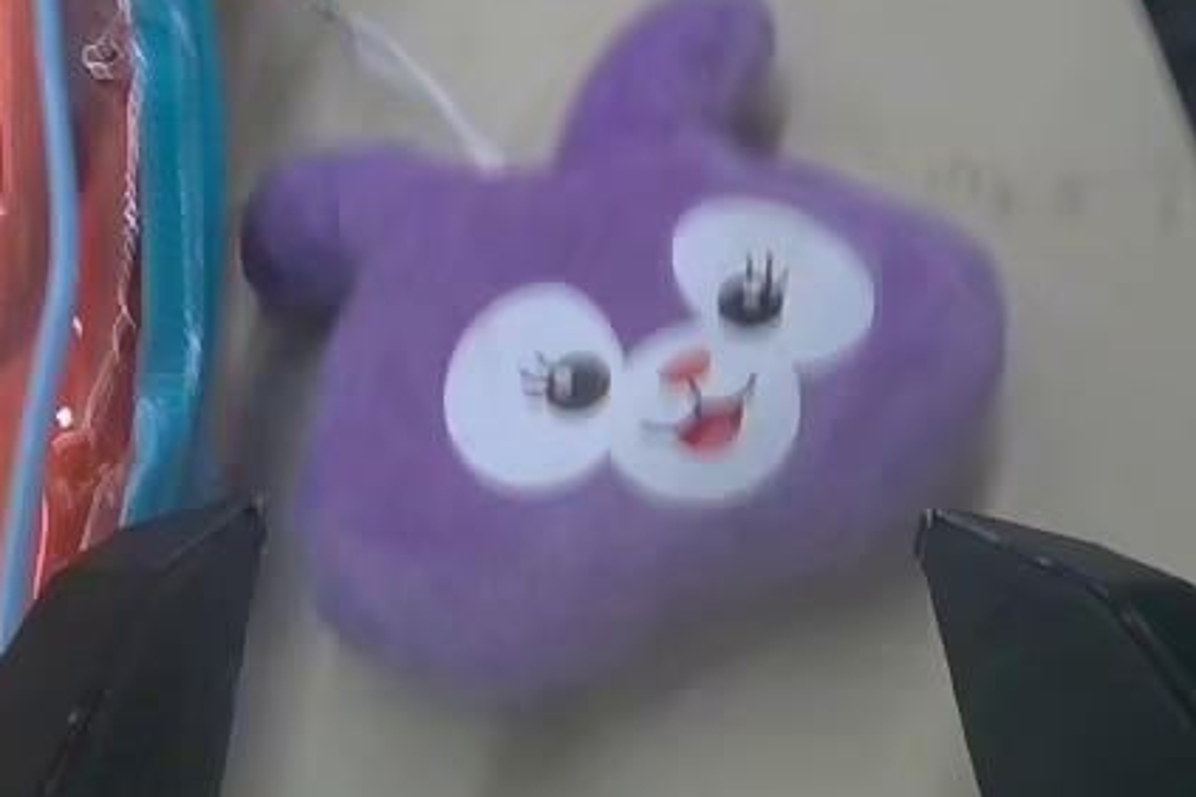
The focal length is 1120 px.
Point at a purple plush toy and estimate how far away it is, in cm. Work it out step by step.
Position in the image: (643, 377)
Opposite edges: (300, 482), (918, 210)
Apparent span = sqrt((918 - 300)**2 + (482 - 210)**2) = 675 px
Actual span ~ 9.1 cm
Distance from the camera = focal length * actual span / apparent span = 1120 * 9.1 / 675 = 15.1 cm
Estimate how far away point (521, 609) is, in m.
0.14
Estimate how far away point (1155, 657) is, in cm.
6.9
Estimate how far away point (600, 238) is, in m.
0.15
